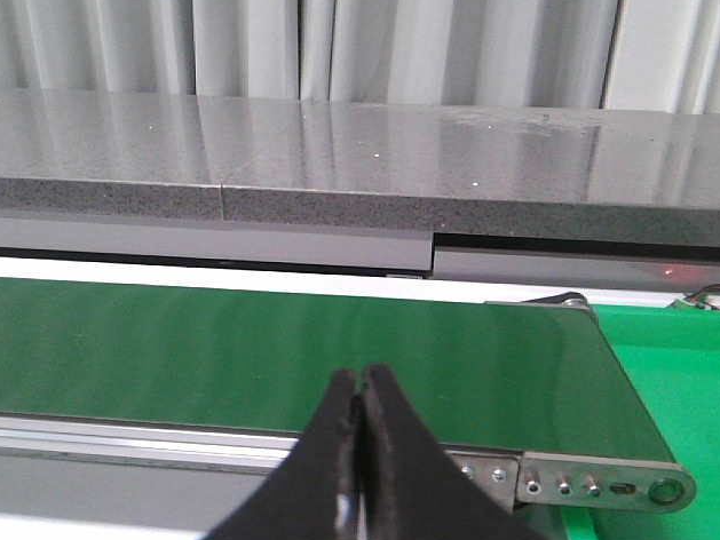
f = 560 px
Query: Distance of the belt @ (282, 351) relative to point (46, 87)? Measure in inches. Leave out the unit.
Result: 42.9
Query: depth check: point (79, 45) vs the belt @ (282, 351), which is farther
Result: point (79, 45)
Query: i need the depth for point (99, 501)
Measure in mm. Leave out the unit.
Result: 327
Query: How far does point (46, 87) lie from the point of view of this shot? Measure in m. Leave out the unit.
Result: 1.159
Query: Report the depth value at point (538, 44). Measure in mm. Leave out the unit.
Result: 1044
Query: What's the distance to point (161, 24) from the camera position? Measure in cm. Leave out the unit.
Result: 108.9
